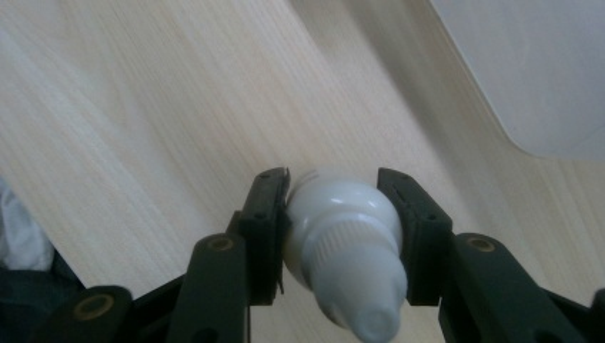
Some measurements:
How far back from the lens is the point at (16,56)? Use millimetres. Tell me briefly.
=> In camera coordinates, the point at (16,56) has a depth of 139 millimetres.
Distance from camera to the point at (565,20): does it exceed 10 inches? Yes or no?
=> No.
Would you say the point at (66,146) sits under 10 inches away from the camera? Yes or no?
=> Yes.
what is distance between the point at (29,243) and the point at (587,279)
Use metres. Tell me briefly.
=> The real-world distance between the point at (29,243) and the point at (587,279) is approximately 0.38 metres.
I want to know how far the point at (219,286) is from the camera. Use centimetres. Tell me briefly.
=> The camera sees the point at (219,286) at a depth of 6 centimetres.
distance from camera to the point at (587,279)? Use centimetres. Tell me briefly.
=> Along the camera's viewing axis, the point at (587,279) is 17 centimetres out.
